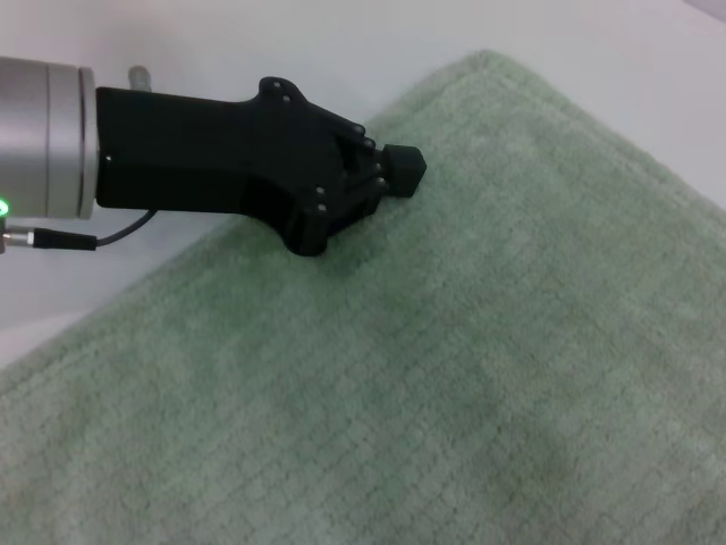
Q: Tell me the distance from the camera to the spot at pixel (191, 474). I need it in cm. A rough figure will do.
A: 27 cm
Q: Depth to the spot at pixel (89, 399), please. I need it in cm. A rough figure will do.
A: 29 cm
Q: Depth difference? the spot at pixel (190, 85) vs. the spot at pixel (642, 184). I need it in cm. A rough figure will do.
A: 6 cm
Q: Estimate the distance between the camera and the spot at pixel (33, 413). I need it in cm. A rough figure will do.
A: 29 cm
Q: How far does the camera sit from the spot at pixel (100, 286) in cm? A rough figure will do.
A: 32 cm
Q: What's the depth of the spot at pixel (500, 316) in this frame in cm? A rough figure will do.
A: 30 cm
Q: What is the true 3D distance from the spot at pixel (33, 413) to the spot at pixel (642, 184) in cm? A rough figure will do.
A: 29 cm
